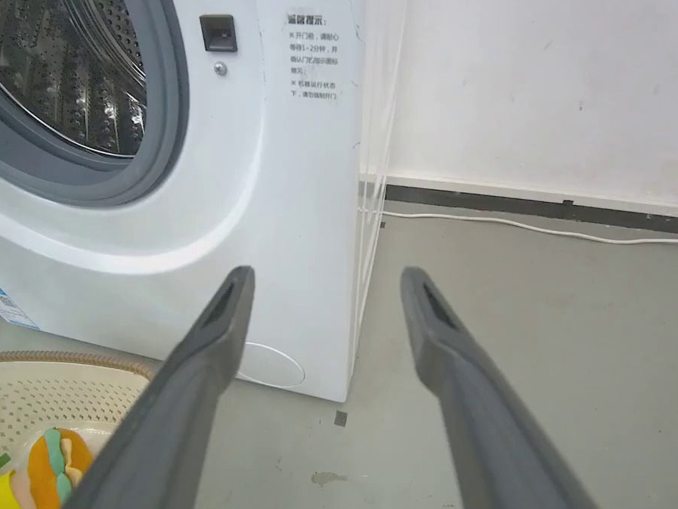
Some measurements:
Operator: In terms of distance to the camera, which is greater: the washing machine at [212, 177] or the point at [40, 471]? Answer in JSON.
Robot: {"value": "point at [40, 471]"}
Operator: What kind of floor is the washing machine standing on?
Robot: It is standing on a plain, smooth grey floor with a few marks.
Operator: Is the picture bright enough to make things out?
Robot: Yes, it's brightly lit
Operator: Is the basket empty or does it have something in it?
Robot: It has something colourful in it, with orange, yellow and green parts.
